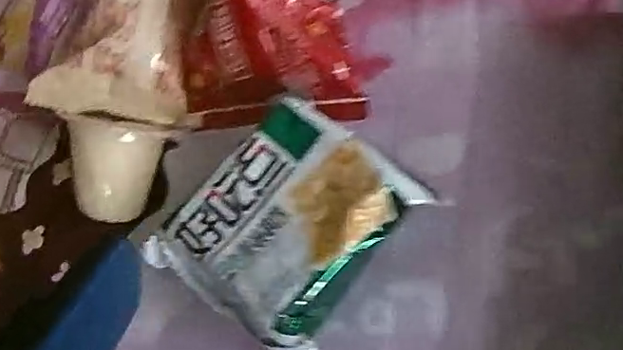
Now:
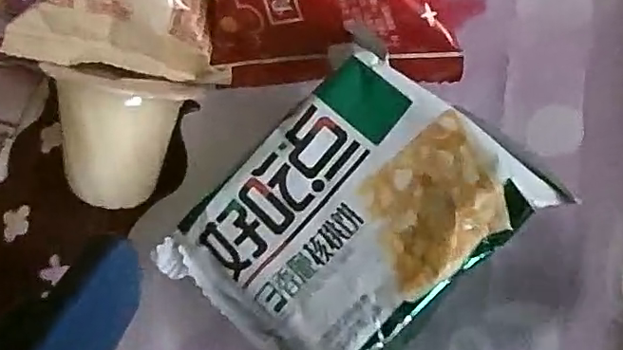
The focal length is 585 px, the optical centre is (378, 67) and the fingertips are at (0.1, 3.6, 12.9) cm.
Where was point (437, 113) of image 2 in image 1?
[341, 139]
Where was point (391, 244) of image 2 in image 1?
[309, 231]
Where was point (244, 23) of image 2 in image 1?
[209, 80]
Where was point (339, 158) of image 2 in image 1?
[273, 173]
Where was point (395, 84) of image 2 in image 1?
[311, 120]
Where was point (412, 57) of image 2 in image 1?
[331, 102]
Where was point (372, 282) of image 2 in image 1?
[295, 258]
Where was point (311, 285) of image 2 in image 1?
[253, 262]
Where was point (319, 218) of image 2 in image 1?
[259, 215]
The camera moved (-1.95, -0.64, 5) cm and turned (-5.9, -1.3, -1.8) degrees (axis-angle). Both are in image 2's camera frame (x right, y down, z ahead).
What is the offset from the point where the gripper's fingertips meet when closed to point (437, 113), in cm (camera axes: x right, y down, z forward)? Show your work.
Match in image 1: (341, 139)
Lens distortion: small
Without the rotation = (341, 139) rotated by (5.9, 1.3, 1.8) degrees = (353, 77)
Shift in x = 353 - 437 = -84 px
Pixels from centre = 353 - 378 = -25 px
Depth = (focal length × move right - pixels from centre × move ahead) / shift = (585 × (-1.95) - (-25) × 5) / (-84) = (-1140.75 - (-125)) / (-84) = -1015.75 / (-84) = 12.1 cm
Right of the camera = (x - centre x) × depth / focal length = (437 - 378) × 12.1 / 585 = 1.2 cm
Down from the camera = (y - centre y) × depth / focal length = (113 - 67) × 12.1 / 585 = 1.0 cm
From the fingertips = (right, down, depth) - fingertips = (1.2, 1.0, 12.1) - (0.1, 3.6, 12.9) = (1.1, -2.6, -0.8) cm
Between the fingers? no
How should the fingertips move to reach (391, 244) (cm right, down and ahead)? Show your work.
Match in image 1: (309, 231)
Lens distortion: small
Without the rotation = (309, 231) rotated by (5.9, 1.3, 1.8) degrees = (320, 165)
Shift in y = 165 - 244 = -79 px
Pixels from centre = 165 - 67 = 98 px
Depth = (focal length × move down - pixels from centre × move ahead) / shift = (585 × (-0.64) - 98 × 5) / (-79) = (-374.4 - 490) / (-79) = -864.4 / (-79) = 10.9 cm
Right of the camera = (x - centre x) × depth / focal length = (391 - 378) × 10.9 / 585 = 0.2 cm
Down from the camera = (y - centre y) × depth / focal length = (244 - 67) × 10.9 / 585 = 3.3 cm
From the fingertips = (right, down, depth) - fingertips = (0.2, 3.3, 10.9) - (0.1, 3.6, 12.9) = (0.1, -0.3, -2.0) cm
Between the fingers? yes
